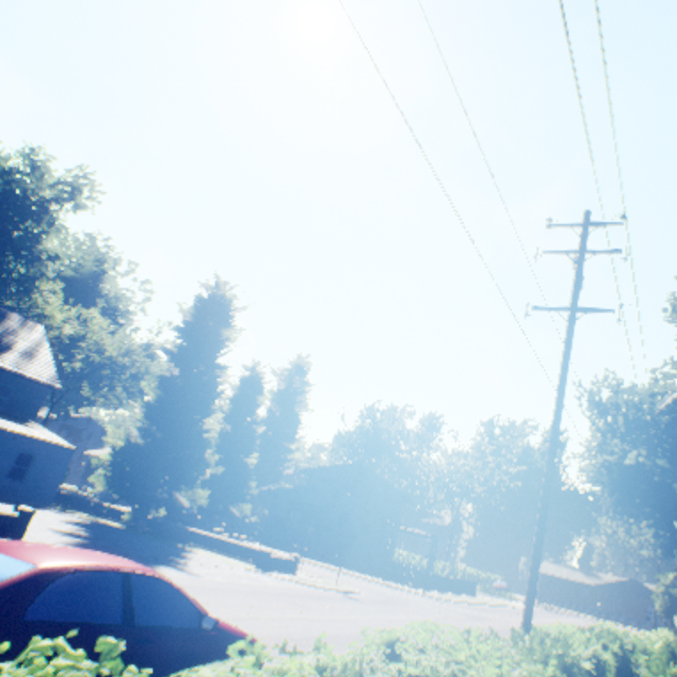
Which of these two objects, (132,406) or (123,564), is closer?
(123,564)

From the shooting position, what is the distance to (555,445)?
1271cm

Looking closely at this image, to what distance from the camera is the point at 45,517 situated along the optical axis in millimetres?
28066

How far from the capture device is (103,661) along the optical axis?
182cm

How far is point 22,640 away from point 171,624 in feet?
5.51

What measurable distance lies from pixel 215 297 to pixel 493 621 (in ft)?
82.0

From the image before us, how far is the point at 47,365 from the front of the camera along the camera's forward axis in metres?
41.1

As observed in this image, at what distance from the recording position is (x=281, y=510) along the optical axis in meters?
53.7

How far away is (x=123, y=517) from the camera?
36.5 meters

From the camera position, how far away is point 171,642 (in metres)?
6.29

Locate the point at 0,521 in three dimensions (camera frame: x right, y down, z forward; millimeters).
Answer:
(-9498, 5280, 17826)

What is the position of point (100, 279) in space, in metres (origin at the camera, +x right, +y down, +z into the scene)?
(-28.60, -7.21, 74.78)

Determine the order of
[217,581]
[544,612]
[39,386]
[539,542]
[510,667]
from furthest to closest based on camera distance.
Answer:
[544,612] > [39,386] > [217,581] > [539,542] > [510,667]

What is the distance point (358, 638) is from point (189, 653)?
10.3 meters

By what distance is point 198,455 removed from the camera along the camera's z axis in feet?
116

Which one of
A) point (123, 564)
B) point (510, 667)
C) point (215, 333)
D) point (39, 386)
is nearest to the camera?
point (510, 667)

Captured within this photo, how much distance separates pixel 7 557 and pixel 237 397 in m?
49.1

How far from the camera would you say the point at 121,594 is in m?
6.02

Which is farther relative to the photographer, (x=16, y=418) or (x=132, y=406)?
(x=132, y=406)

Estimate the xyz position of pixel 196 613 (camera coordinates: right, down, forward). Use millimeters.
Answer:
(-1548, 3138, 6749)

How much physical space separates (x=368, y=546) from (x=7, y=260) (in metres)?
39.4

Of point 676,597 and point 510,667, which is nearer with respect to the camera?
point 510,667

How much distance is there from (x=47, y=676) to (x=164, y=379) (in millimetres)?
34434
